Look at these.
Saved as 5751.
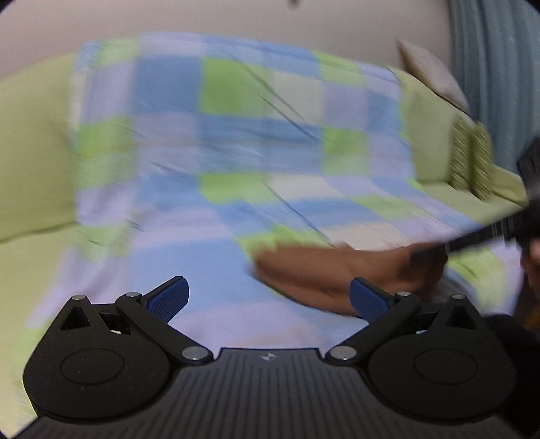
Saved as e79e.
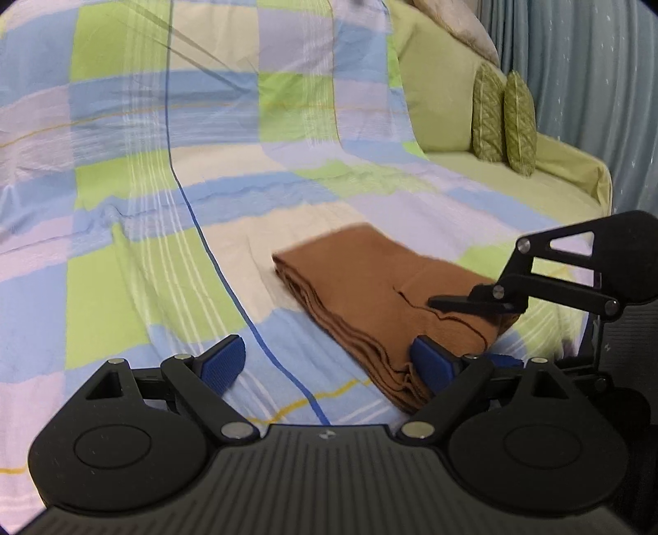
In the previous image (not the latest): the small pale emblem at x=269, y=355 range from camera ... 0.060 m.
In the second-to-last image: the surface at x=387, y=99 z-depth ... 0.726 m.
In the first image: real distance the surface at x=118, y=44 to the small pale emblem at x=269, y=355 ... 0.704 m.
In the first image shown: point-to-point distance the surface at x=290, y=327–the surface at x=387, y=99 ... 0.820 m.
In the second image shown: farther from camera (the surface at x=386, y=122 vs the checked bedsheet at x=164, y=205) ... The surface at x=386, y=122.
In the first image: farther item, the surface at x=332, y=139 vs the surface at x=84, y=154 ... The surface at x=332, y=139.
